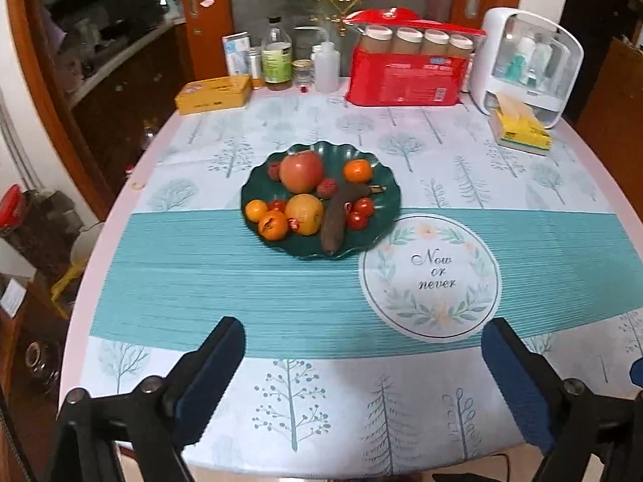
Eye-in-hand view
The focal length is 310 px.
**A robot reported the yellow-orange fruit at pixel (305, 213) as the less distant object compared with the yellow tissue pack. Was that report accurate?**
Yes

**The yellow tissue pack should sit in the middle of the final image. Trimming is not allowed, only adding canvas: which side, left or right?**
Right

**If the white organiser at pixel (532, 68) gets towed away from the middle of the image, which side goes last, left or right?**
Left

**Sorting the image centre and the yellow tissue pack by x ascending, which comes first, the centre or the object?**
The centre

